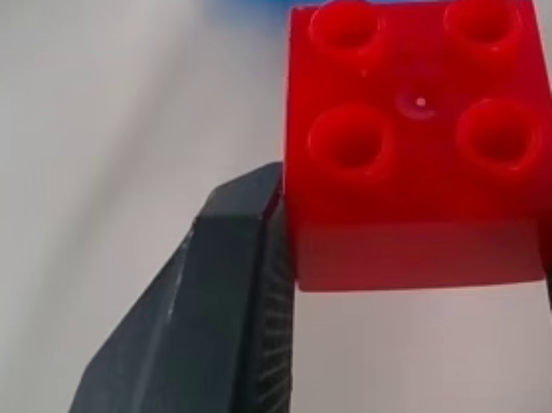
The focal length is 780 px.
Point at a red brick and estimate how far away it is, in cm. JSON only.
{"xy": [424, 139], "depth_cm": 8.6}
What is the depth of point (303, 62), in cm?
9.4
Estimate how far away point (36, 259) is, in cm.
16.2
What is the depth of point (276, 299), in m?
0.073
